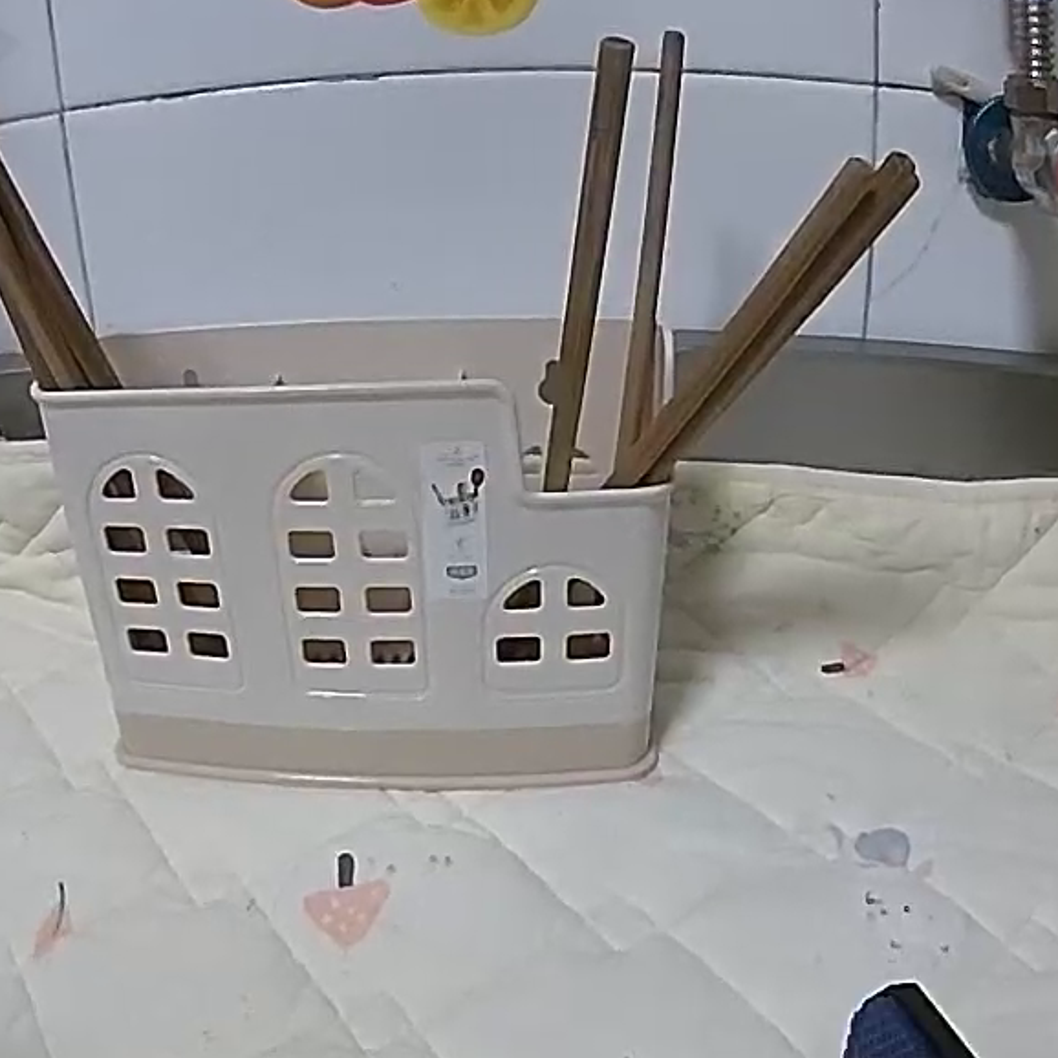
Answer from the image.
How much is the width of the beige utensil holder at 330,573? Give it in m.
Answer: 0.18 m
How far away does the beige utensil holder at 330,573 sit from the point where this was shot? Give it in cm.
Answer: 34 cm
